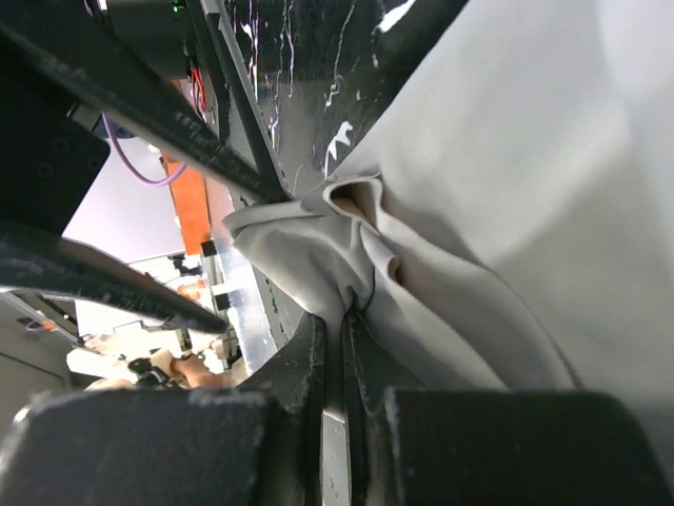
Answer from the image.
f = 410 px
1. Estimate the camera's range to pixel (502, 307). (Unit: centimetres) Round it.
Looks like 8 centimetres.
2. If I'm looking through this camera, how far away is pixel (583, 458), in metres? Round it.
I'd say 0.03 metres.
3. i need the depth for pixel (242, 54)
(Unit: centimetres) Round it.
Somewhere near 24 centimetres.
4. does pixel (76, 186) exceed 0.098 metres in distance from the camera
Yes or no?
Yes
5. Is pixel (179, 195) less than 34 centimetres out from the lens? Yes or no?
No
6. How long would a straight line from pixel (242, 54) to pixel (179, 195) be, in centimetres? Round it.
48 centimetres or so.
